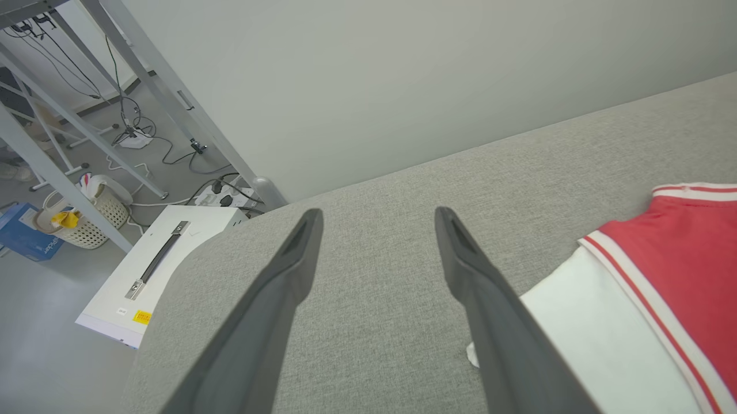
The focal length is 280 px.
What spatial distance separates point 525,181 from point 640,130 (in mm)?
133

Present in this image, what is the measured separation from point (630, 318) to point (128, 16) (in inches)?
22.79

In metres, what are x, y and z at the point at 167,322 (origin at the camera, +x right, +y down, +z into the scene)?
(-0.197, 0.123, 0.268)

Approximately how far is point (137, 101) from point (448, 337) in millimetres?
2357

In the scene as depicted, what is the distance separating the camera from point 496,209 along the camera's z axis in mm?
238

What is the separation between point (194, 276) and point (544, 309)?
32.1cm

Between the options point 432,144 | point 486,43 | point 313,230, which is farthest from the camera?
point 432,144

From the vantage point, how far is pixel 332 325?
21.0 centimetres

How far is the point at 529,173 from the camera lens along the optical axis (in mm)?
256

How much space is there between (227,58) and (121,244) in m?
0.70

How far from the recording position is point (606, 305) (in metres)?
0.17

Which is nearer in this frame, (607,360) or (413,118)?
(607,360)

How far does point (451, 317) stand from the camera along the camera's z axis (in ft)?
0.62

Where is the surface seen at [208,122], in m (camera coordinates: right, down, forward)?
(-0.263, -0.124, 0.456)

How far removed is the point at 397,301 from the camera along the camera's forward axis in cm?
20.8

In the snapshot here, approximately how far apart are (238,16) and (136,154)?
52.24 inches

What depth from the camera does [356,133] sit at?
0.49 metres

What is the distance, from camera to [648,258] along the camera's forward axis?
177 millimetres

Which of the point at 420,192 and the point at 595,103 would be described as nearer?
the point at 420,192

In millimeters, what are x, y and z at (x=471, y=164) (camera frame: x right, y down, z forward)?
(107, -35, 292)

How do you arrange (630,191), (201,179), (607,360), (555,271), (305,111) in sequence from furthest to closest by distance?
(201,179) → (305,111) → (630,191) → (555,271) → (607,360)

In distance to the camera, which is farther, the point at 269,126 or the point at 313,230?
the point at 269,126

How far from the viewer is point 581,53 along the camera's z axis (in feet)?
1.37
